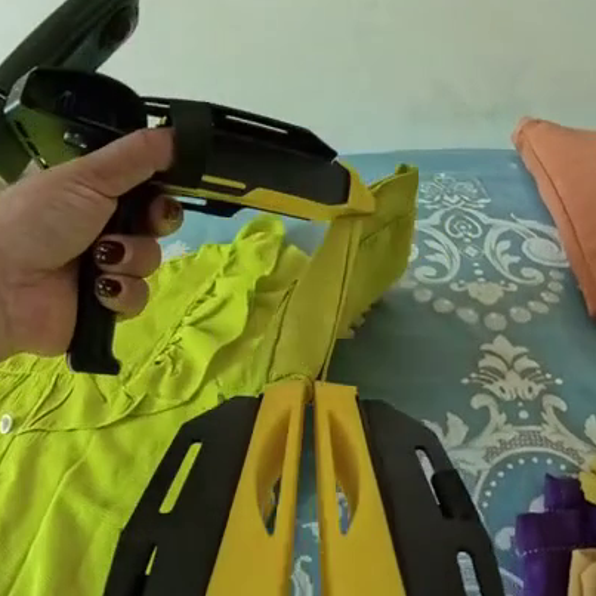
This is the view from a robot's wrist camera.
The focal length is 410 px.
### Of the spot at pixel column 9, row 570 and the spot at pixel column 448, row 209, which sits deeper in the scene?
The spot at pixel column 448, row 209.

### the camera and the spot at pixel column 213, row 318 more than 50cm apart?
No.

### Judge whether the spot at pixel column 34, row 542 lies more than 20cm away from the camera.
Yes.

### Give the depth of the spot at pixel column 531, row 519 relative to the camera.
Approximately 18.9cm.

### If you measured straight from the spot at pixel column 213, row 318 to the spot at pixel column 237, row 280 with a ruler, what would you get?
Approximately 5.2cm.

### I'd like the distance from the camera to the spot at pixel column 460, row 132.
Approximately 73.6cm.

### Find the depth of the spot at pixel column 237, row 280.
Approximately 44.3cm.

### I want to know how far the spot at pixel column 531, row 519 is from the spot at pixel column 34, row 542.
Approximately 36.3cm.

